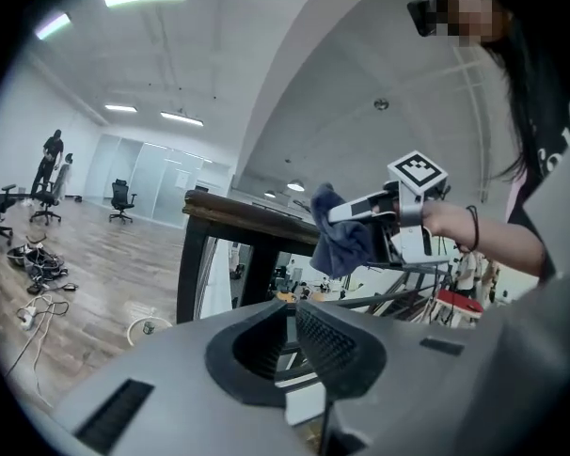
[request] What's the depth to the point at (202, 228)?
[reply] 26.0 centimeters
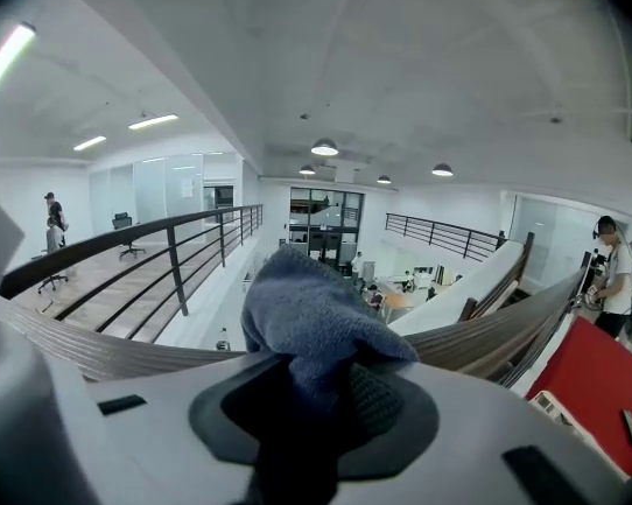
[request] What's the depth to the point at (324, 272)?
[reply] 10.9 centimeters
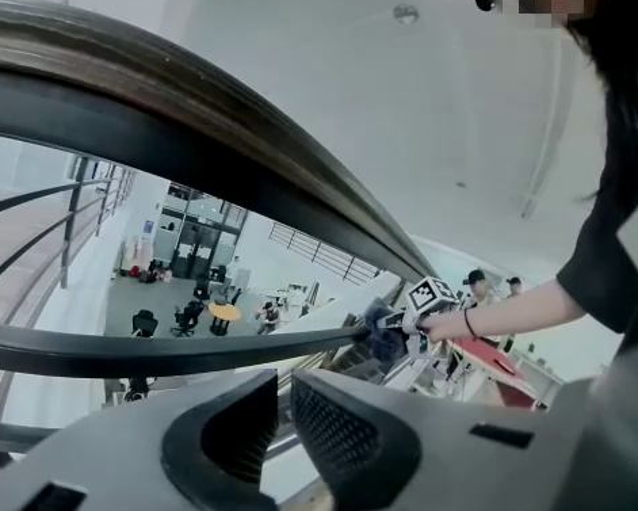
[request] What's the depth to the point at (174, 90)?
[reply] 8.6 centimeters
